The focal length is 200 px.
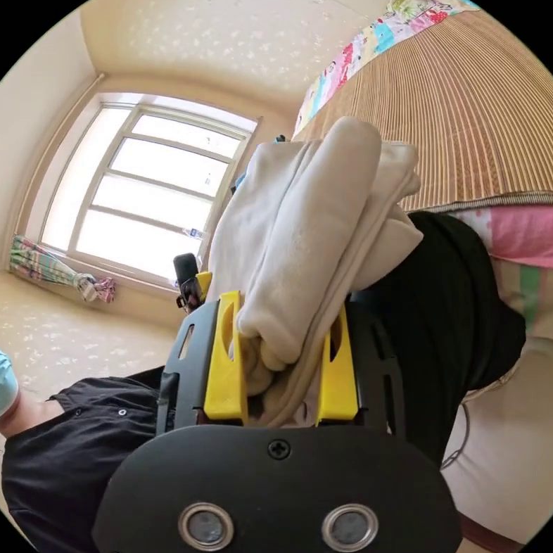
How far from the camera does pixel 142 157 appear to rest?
67.25 inches

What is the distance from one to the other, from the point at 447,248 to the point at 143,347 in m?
1.590

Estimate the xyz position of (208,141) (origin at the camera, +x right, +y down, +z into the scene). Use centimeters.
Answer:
(-76.4, -156.9, 190.7)

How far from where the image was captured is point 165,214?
1.834m

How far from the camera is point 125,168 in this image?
1.657 metres

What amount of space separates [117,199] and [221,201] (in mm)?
1205

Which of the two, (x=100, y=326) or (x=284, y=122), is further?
(x=284, y=122)

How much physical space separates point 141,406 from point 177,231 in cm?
188.1

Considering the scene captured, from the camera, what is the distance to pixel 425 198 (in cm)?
25.2

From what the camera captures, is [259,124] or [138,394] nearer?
[138,394]

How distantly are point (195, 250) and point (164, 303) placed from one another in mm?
616

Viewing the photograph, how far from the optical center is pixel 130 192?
67.04 inches

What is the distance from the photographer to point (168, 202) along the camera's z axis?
1.839 meters

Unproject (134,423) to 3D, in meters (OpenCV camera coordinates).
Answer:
(-0.241, 0.237, 0.217)

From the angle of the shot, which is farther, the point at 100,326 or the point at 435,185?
the point at 100,326

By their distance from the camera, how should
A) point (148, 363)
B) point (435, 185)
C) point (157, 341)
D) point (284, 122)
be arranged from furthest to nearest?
point (284, 122)
point (157, 341)
point (148, 363)
point (435, 185)

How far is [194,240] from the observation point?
1.905 meters

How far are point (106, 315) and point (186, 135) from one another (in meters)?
2.082

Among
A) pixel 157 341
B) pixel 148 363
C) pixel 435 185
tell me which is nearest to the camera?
pixel 435 185

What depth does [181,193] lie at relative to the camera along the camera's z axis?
6.135 feet

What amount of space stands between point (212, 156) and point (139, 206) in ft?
3.105

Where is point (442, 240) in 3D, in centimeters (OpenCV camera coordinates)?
(17.8, -4.3, 16.7)

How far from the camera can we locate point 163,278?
176.3cm
